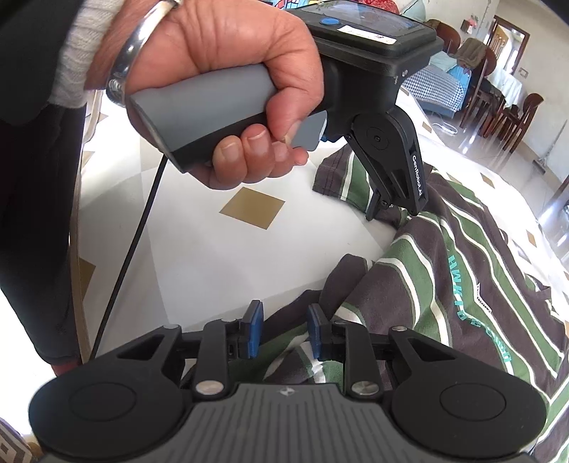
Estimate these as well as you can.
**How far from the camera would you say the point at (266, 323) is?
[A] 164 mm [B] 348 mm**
A

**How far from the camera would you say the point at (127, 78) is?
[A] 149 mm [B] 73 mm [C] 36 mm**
B

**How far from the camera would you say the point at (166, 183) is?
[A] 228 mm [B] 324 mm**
A

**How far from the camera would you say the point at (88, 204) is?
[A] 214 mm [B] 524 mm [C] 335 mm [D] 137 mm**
A

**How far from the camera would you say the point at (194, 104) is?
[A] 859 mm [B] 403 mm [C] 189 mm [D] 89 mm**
D

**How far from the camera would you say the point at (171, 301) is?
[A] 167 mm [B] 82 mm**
A

